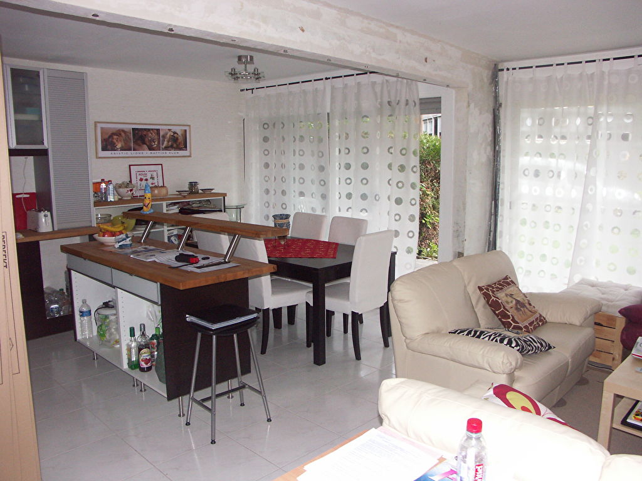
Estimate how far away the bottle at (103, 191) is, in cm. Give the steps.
Edge pixels: (103, 179), (103, 201)
Actual size ~ 21.6 cm
Apparent size = 201 - 179 = 22 px
Focal length ~ 520 px
Depth = focal length * actual size / apparent size = 520 * 21.6 / 22 = 510.5 cm
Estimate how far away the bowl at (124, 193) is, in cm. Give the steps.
Edge pixels: (116, 191), (134, 191)
Actual size ~ 19.1 cm
Apparent size = 134 - 116 = 18 px
Depth = focal length * actual size / apparent size = 520 * 19.1 / 18 = 551.8 cm
